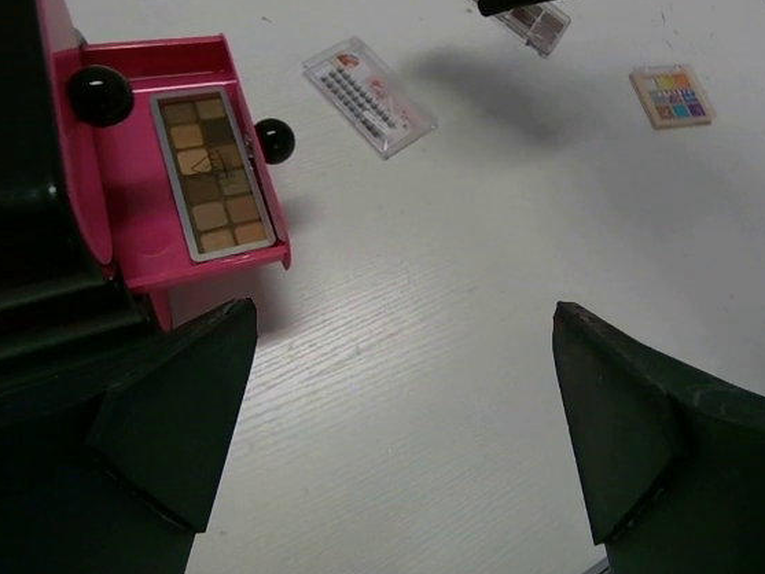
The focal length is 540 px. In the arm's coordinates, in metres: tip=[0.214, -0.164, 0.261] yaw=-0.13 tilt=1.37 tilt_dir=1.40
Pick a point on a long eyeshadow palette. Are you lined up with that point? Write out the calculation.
Long eyeshadow palette: at (221, 209)
Going straight down, the gripper lands at: (339, 442)
Error right in the image ≈ -0.088 m
Error up in the image ≈ 0.122 m
Image right, in the arm's axes = (cos(yaw), sin(yaw)) = (cos(-0.13), sin(-0.13)) = (0.992, -0.130)
Image up, in the arm's axes = (-sin(yaw), cos(yaw)) = (0.130, 0.992)
Move = error right × image right + error up × image up = -0.088 × (0.992, -0.130) + 0.122 × (0.130, 0.992) = (-0.071, 0.132) m
New position = tip + move = (0.214, -0.164) + (-0.071, 0.132) = (0.143, -0.032) m
Distance to move = √((-0.071)² + 0.132²) = 0.150 m
Lined up (within 0.02 m)? 0.150 ≥ 0.02, so no
